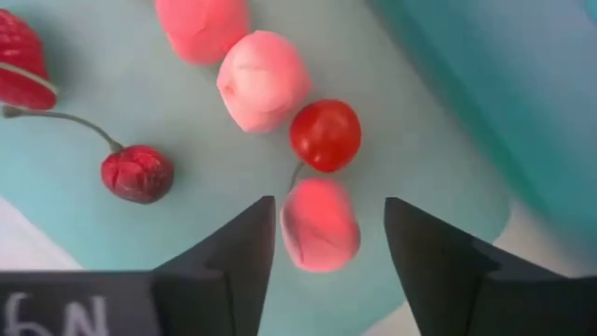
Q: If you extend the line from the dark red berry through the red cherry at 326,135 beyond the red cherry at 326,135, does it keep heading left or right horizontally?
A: right
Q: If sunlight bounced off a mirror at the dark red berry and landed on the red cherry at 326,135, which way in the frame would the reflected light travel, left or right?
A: right
